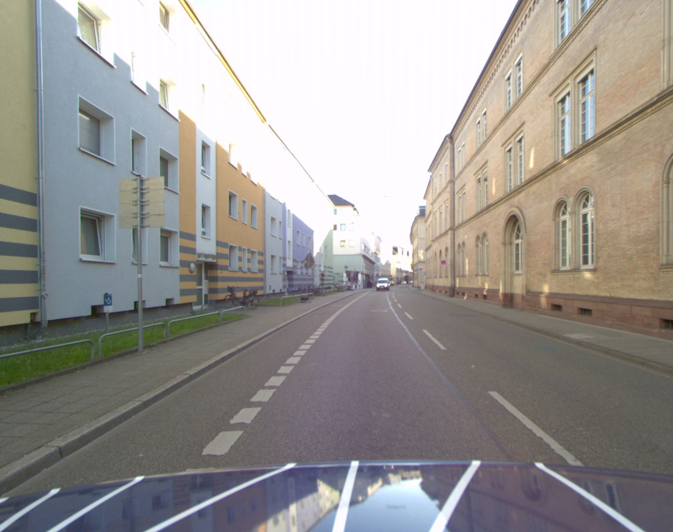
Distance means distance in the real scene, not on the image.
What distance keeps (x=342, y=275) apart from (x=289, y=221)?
36226 millimetres

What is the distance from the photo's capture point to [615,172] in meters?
10.1

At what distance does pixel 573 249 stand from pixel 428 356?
27.7ft

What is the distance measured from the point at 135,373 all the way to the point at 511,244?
18.1 metres

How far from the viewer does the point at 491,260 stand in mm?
21063

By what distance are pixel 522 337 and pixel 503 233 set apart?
32.8 feet

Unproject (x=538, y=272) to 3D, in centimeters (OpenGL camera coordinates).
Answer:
(872, -30, -1492)

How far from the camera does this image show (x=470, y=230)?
1014 inches

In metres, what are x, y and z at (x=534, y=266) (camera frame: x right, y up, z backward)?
(8.76, -0.05, -15.37)

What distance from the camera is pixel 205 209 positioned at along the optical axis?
16.7m

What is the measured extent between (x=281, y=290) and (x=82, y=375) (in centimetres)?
2204

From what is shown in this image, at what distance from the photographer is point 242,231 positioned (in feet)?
67.2

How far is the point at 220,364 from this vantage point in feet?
23.2

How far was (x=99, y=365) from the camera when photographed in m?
6.62

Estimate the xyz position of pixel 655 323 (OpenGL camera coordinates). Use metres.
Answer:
(7.90, -1.42, -8.36)

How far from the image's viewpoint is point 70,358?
23.3 feet

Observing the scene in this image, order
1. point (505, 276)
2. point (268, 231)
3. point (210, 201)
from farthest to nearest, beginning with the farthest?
point (268, 231)
point (505, 276)
point (210, 201)

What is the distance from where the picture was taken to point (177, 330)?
34.1 ft

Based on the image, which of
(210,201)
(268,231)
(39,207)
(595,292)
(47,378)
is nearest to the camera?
(47,378)

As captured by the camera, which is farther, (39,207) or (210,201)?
(210,201)

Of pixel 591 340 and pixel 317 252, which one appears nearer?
pixel 591 340

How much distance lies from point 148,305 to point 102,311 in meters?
2.62

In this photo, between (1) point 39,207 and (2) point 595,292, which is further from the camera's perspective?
(2) point 595,292
